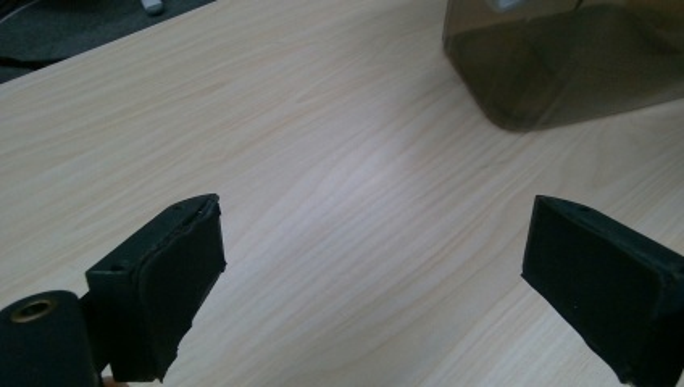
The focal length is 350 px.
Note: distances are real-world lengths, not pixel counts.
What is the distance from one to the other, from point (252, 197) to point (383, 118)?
0.381ft

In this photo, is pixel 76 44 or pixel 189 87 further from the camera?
pixel 76 44

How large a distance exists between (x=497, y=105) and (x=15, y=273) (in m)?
0.34

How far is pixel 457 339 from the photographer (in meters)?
0.19

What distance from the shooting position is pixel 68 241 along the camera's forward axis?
0.738 feet

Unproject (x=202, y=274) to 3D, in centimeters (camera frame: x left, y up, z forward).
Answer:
(3.3, -1.9, 8.2)

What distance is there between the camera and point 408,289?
206 mm

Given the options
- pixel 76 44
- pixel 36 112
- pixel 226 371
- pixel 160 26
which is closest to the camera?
pixel 226 371

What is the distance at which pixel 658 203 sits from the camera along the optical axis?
23.2cm

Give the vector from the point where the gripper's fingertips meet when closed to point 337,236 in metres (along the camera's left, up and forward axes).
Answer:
(0.012, -0.020, 0.110)

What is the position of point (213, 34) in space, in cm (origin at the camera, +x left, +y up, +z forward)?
(12.1, 15.0, 32.8)

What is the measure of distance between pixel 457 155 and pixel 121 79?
0.939 ft

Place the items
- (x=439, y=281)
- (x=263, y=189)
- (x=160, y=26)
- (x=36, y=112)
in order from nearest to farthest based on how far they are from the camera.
(x=439, y=281)
(x=263, y=189)
(x=36, y=112)
(x=160, y=26)

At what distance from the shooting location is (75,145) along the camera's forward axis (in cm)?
26.4

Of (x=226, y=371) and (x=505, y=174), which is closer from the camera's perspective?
(x=226, y=371)

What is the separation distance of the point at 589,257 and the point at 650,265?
0.040 ft

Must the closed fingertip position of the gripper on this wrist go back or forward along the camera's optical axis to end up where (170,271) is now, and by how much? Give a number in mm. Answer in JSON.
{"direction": "back", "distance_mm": 44}

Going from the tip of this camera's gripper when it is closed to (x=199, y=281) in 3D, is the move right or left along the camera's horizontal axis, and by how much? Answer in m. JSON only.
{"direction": "left", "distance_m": 0.043}

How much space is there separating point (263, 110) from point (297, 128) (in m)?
0.03

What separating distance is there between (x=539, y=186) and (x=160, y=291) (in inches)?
9.61

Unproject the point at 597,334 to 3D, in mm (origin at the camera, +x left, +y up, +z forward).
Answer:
(-53, -29, 73)

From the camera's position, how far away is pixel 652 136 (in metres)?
0.26

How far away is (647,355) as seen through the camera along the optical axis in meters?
0.06

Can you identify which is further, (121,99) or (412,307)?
(121,99)

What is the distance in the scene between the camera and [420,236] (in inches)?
8.76

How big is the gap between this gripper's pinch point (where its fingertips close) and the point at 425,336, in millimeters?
113

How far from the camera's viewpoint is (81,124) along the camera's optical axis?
0.901 feet
